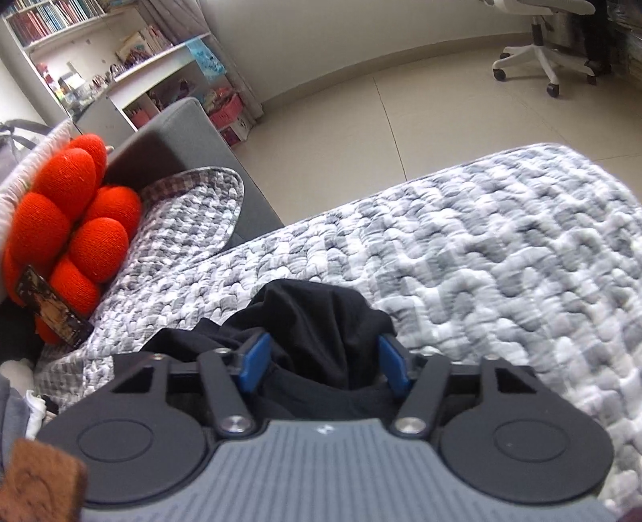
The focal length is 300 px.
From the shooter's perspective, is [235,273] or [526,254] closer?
[526,254]

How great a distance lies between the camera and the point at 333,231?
0.817 feet

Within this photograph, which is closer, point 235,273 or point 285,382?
point 285,382

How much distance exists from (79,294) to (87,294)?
1.6cm

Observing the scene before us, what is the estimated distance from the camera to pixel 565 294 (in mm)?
131

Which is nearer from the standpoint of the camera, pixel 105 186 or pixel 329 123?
pixel 105 186

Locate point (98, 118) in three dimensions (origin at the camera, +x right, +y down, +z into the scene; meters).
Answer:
(-0.863, -0.568, 0.801)

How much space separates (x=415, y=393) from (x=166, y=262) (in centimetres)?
44.2

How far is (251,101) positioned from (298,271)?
184.9 centimetres

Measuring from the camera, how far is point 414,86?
4.156 feet

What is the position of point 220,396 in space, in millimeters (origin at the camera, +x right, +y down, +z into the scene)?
(-26, 33, 67)

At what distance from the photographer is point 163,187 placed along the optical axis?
540 millimetres

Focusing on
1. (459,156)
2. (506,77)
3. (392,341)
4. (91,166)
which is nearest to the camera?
(392,341)

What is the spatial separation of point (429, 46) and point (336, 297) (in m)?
1.996

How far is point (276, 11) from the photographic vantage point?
1303mm

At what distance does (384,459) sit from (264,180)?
1306 millimetres

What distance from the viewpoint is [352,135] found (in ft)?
3.871

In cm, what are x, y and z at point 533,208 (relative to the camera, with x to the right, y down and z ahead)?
(14.9, -4.1, 17.0)

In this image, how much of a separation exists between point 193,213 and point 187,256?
0.102 metres

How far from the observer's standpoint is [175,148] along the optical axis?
1.615 feet

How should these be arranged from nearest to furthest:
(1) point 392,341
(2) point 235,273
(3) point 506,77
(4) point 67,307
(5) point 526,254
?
(1) point 392,341
(5) point 526,254
(2) point 235,273
(4) point 67,307
(3) point 506,77

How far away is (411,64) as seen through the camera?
1486 millimetres

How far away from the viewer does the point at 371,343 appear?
0.463 feet
